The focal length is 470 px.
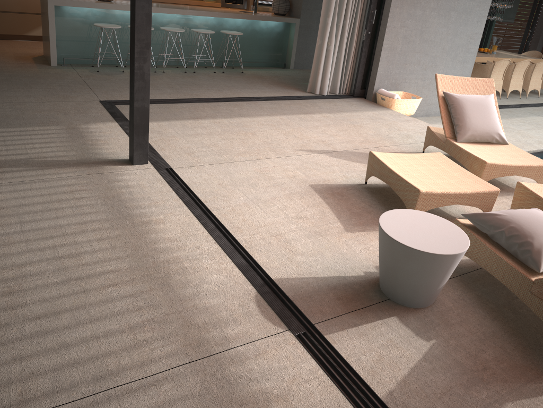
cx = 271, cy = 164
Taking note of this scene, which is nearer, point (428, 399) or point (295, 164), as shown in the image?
point (428, 399)

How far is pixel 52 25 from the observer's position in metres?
6.42

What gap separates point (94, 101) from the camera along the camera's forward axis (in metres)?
5.25

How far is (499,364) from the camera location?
2187mm

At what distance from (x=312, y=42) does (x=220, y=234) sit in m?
6.47

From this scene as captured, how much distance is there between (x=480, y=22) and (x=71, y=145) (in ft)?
21.8

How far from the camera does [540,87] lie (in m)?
10.7

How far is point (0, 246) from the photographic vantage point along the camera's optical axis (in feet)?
8.34

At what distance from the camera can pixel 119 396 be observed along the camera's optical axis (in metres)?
1.76

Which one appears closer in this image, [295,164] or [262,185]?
[262,185]

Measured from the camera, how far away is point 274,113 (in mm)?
5752

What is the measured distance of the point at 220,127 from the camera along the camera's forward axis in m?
5.01

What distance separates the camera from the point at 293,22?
329 inches

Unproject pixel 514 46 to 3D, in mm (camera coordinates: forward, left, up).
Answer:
(14327, -7417, 3605)

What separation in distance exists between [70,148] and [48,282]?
185 cm

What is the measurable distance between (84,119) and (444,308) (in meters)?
3.72

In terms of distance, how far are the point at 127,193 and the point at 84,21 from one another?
4.46m

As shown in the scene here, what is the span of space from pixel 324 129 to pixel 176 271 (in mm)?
3235

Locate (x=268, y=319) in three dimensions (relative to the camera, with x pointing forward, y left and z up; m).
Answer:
(2.26, 0.02, -0.74)

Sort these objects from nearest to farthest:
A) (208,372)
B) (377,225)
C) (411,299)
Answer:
(208,372) < (411,299) < (377,225)

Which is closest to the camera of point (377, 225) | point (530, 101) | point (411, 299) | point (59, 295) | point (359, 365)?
point (359, 365)

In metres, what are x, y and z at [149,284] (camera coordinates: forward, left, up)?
(2.39, 0.62, -0.61)

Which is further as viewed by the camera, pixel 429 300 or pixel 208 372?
pixel 429 300
